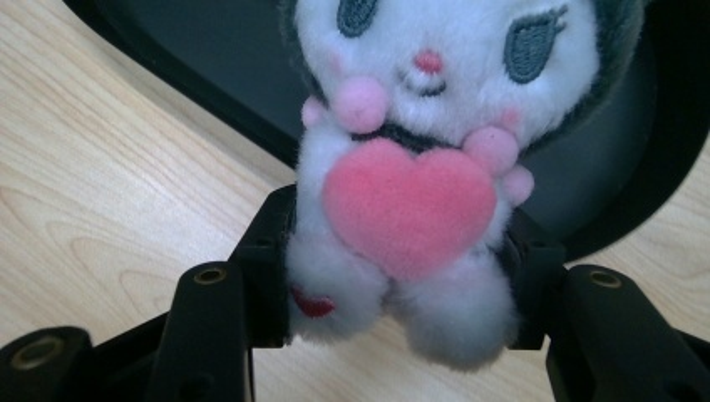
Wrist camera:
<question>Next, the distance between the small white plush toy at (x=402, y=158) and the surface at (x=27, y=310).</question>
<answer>214 mm</answer>
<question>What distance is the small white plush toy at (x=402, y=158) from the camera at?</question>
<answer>63 mm</answer>
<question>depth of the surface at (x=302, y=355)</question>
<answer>172 mm</answer>
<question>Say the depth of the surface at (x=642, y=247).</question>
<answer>164 mm</answer>
